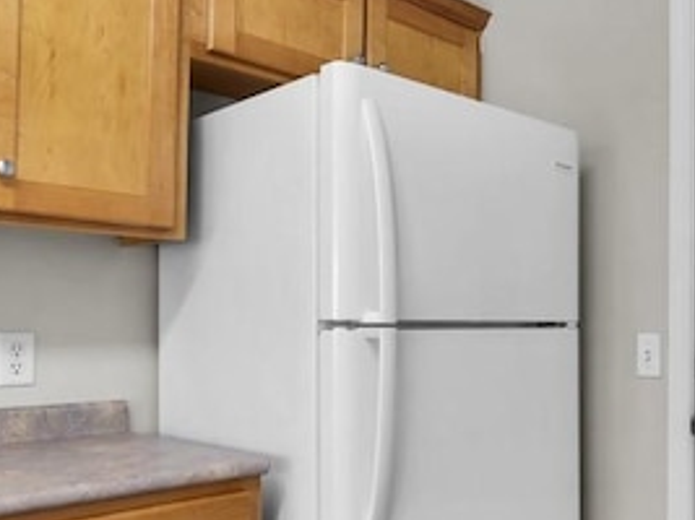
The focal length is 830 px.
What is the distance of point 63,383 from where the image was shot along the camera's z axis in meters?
2.01

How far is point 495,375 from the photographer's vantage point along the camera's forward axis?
1.83 metres

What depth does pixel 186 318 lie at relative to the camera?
2013mm

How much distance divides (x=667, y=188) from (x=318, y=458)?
3.65ft

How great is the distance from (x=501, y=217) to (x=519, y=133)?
209 mm

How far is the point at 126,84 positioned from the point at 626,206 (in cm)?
122

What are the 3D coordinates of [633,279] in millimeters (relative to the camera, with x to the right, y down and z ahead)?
(748, 49, 2074)

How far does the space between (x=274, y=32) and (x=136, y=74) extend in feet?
1.21

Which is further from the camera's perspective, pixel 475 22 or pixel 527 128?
pixel 475 22

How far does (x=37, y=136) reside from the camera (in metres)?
1.72

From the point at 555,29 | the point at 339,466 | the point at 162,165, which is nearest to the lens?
the point at 339,466

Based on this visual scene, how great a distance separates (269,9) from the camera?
6.70 feet

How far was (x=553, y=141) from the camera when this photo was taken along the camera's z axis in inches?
78.6

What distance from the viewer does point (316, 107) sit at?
1668 mm

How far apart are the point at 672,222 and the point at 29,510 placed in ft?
4.99

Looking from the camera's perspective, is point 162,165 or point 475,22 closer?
point 162,165

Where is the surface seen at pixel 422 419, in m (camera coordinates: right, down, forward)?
(0.16, 0.33, 1.69)

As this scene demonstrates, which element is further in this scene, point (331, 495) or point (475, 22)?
point (475, 22)

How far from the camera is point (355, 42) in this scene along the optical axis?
86.6 inches

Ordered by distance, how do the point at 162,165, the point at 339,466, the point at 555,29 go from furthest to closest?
1. the point at 555,29
2. the point at 162,165
3. the point at 339,466

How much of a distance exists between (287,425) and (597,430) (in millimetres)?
918

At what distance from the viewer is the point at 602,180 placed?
217 centimetres

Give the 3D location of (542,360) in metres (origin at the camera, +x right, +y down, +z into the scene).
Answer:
(0.47, 0.24, 1.94)
